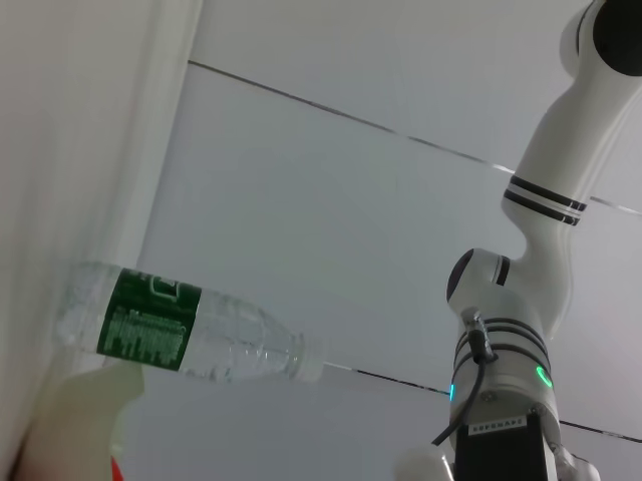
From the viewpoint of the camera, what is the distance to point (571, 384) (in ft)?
3.479

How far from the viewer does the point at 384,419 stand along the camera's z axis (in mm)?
933

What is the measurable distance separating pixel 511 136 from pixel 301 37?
1.053 feet

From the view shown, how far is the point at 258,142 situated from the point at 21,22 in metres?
0.662

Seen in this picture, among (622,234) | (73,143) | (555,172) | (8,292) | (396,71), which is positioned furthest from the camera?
(622,234)

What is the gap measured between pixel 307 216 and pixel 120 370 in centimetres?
49.8

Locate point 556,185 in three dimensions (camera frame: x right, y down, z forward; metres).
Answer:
(0.189, -0.047, 0.507)

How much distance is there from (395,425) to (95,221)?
0.641 metres

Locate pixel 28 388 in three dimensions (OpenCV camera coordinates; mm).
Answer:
(-178, 87, 364)

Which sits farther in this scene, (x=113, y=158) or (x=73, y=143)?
(x=113, y=158)

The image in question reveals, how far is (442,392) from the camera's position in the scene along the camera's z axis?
3.435ft

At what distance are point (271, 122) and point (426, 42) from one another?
0.754 feet

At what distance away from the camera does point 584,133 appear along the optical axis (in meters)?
0.483

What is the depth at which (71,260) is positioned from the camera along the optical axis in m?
0.380

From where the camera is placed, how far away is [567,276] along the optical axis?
0.546m

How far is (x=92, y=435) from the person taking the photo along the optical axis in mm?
377

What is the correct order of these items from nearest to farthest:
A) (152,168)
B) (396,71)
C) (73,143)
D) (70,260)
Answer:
(73,143) < (70,260) < (152,168) < (396,71)

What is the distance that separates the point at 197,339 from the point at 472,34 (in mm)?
585

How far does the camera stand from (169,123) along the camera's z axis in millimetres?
751

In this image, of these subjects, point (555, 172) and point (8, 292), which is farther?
point (555, 172)

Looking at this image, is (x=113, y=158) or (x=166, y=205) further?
(x=166, y=205)

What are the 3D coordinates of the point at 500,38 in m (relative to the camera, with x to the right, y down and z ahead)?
(0.224, -0.265, 0.796)

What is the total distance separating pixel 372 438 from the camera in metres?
0.886
